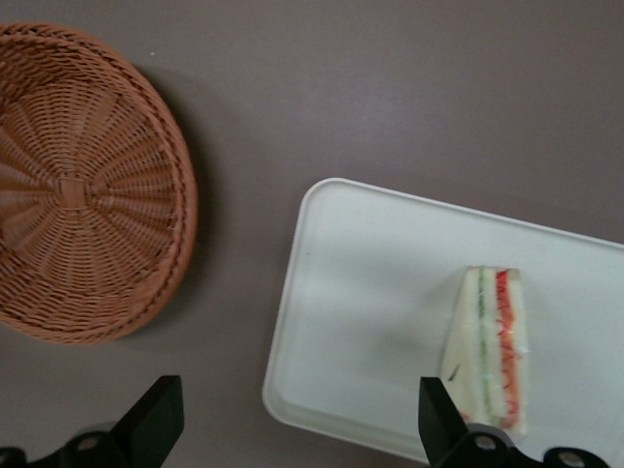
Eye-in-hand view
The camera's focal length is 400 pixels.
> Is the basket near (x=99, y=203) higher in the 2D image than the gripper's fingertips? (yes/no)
Yes
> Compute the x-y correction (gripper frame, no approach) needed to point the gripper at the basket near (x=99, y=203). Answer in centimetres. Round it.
23 cm left, 6 cm up
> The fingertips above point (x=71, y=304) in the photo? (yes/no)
No
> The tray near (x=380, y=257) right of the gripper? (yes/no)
Yes
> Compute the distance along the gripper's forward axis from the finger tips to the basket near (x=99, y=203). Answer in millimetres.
260 mm
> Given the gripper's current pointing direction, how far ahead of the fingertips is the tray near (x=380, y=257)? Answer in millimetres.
235 mm
